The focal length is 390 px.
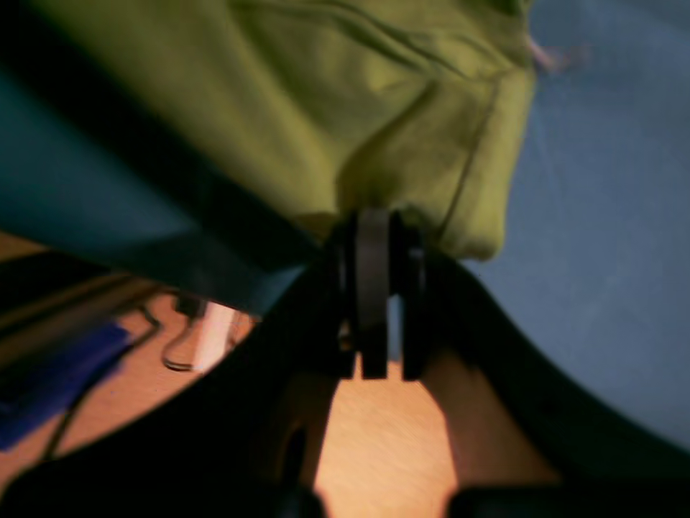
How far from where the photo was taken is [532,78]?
0.14 meters

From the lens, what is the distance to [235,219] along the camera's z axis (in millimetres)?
152

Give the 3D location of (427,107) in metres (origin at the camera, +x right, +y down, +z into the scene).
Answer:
(0.027, -0.049, 0.126)

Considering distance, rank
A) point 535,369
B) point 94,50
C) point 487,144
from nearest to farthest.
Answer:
point 535,369 < point 487,144 < point 94,50

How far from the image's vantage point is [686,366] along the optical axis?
0.536 feet

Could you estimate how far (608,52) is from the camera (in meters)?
0.14

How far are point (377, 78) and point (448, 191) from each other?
0.142 ft

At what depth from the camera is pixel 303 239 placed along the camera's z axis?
148 mm

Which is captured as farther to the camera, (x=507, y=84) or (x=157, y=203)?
(x=157, y=203)

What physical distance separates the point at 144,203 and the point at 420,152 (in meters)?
0.11

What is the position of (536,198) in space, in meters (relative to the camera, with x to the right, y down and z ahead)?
(0.077, -0.024, 0.151)

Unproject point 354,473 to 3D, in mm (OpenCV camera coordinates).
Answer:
(26, 512, 944)

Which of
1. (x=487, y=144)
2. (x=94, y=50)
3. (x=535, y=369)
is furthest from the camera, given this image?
(x=94, y=50)

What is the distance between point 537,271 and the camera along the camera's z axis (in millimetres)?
158

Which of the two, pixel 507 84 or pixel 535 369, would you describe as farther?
pixel 507 84

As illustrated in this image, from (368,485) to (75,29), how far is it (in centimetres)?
103.3

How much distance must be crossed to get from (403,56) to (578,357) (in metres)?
0.14

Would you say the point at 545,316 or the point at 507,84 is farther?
the point at 545,316

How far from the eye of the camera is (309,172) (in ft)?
0.45

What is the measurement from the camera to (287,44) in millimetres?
130

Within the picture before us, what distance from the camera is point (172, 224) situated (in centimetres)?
16.2

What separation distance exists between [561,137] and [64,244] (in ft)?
0.66

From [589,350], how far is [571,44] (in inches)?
4.95
